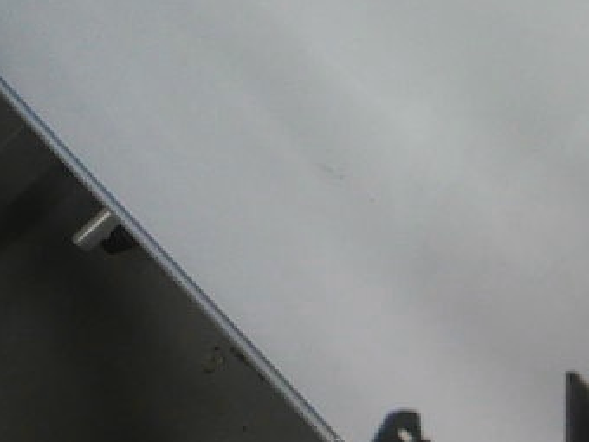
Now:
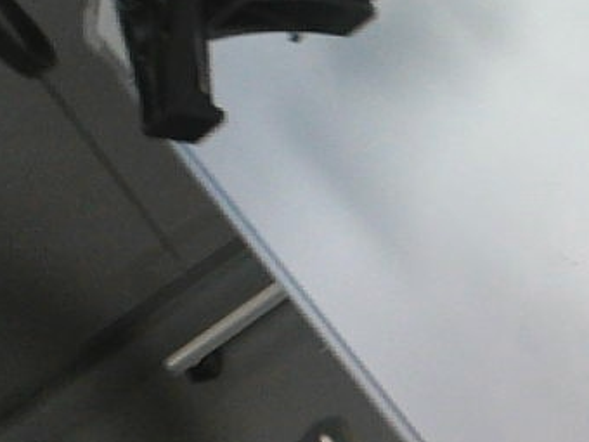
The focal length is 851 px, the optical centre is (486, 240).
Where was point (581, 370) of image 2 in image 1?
[374, 290]
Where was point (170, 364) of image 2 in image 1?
[78, 241]
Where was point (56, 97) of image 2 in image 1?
out of view
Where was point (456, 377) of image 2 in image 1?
[270, 291]
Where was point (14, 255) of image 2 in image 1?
out of view
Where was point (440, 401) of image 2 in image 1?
[263, 314]
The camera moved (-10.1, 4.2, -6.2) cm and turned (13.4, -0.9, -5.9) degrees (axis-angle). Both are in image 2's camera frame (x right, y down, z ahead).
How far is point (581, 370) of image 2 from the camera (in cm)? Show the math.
Match in image 1: (374, 290)
Lens distortion: small
With the camera's turn undone = (374, 290) rotated by (-13.4, 0.9, 5.9) degrees = (368, 484)
Parallax in x = 368 - 581 = -213 px
Pixels from centre = 368 - 486 = -118 px
Depth = (focal length * move right - pixels from centre * move ahead) / parallax = (851 * (-10.1) - (-118) * (-6.2)) / (-213) = (-8595.1 - 731.6) / (-213) = -9326.7 / (-213) = 43.8 cm
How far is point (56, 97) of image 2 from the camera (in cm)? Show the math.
Match in image 1: out of view, so can't triangulate
Depth: about 93.9 cm
